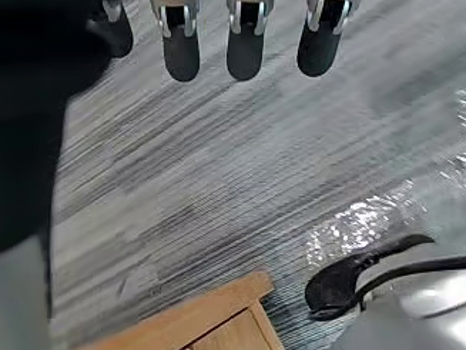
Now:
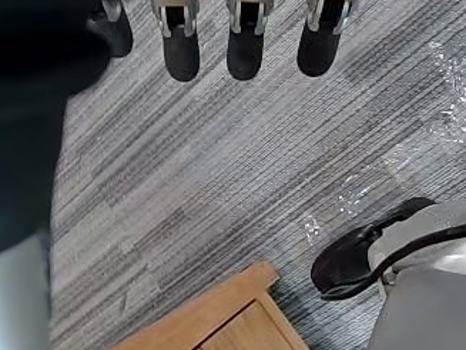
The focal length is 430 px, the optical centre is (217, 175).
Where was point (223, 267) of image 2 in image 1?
[221, 270]
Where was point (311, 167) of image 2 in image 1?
[321, 189]
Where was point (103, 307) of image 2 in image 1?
[101, 288]
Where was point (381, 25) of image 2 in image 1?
[411, 64]
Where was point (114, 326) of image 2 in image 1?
[109, 308]
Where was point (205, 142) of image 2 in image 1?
[224, 148]
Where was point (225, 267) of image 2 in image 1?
[224, 271]
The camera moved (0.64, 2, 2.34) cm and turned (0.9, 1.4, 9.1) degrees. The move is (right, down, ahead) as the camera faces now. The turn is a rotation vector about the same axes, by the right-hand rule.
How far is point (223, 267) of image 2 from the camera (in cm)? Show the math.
Match in image 1: (221, 270)
Lens distortion: small
With the camera's turn undone = (221, 270) rotated by (-0.9, -1.4, -9.1) degrees = (226, 276)
Shift in y = 276 - 267 = 9 px, too small to triangulate
Depth by eye ≈ 68.7 cm
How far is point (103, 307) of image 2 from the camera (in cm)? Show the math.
Match in image 1: (101, 288)
Lens distortion: small
With the camera's turn undone = (101, 288) rotated by (-0.9, -1.4, -9.1) degrees = (109, 314)
Shift in y = 314 - 307 = 7 px, too small to triangulate
Depth by eye ≈ 77.3 cm
